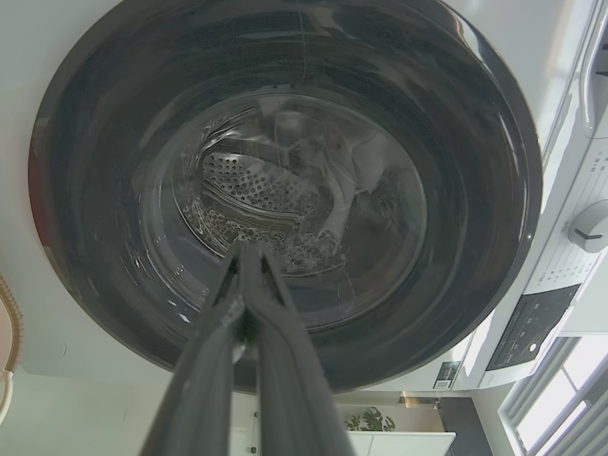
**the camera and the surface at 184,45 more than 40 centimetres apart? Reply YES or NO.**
NO.

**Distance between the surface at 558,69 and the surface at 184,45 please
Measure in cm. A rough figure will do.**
Approximately 30 centimetres.

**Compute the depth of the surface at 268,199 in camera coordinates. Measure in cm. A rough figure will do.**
It's 40 centimetres away.

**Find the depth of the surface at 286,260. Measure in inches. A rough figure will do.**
I'd say 17 inches.

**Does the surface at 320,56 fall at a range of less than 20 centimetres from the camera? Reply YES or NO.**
NO.

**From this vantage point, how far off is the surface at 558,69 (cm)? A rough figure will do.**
32 centimetres from the camera.

